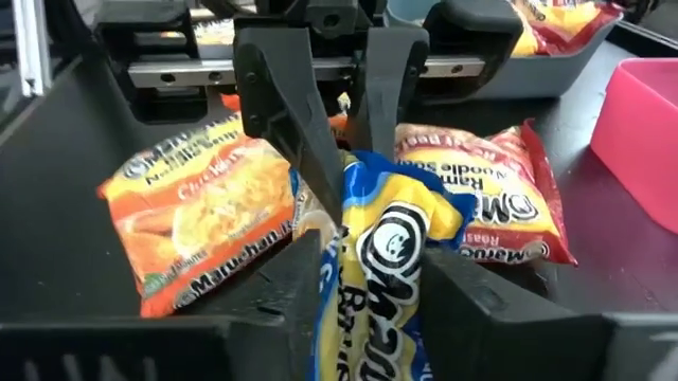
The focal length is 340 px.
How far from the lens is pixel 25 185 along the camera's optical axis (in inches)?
10.25

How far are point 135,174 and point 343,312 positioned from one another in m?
0.180

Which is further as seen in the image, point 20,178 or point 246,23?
point 20,178

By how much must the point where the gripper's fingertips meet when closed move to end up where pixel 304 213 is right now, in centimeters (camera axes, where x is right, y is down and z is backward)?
(-2.4, -0.9, -2.7)

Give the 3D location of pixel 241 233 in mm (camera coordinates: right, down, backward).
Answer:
(-54, 24, -191)

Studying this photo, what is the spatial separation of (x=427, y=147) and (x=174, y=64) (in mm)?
144

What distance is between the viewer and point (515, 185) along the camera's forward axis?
19.9 cm

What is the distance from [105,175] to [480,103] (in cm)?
33.7

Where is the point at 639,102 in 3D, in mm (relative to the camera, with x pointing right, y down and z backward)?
(195, -57, -225)

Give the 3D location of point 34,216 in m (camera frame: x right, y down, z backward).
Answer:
(-0.210, 0.019, -0.237)

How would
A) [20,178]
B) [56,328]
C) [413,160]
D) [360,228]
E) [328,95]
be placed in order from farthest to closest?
1. [20,178]
2. [413,160]
3. [328,95]
4. [360,228]
5. [56,328]

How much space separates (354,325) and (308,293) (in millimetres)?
30

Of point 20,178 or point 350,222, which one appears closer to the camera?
point 350,222

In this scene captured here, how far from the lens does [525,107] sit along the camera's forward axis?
0.337 m

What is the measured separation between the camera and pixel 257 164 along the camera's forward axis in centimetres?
21.4

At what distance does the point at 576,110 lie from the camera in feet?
1.088

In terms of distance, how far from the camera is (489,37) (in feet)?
0.564

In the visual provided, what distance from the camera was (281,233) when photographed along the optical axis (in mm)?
205

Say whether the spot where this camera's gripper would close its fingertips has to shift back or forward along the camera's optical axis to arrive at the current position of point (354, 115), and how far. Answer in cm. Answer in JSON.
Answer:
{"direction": "forward", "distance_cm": 3.6}

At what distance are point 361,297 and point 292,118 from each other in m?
0.067

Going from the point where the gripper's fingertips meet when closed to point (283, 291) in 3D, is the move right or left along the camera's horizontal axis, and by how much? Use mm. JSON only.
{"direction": "left", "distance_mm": 21}

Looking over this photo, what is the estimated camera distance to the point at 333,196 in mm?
120

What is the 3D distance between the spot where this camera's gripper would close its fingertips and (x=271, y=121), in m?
0.072

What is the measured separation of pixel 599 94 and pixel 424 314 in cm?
37.6

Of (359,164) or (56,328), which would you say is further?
(359,164)

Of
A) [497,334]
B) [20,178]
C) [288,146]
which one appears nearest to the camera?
[497,334]

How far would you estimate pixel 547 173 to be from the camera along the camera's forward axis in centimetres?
22.2
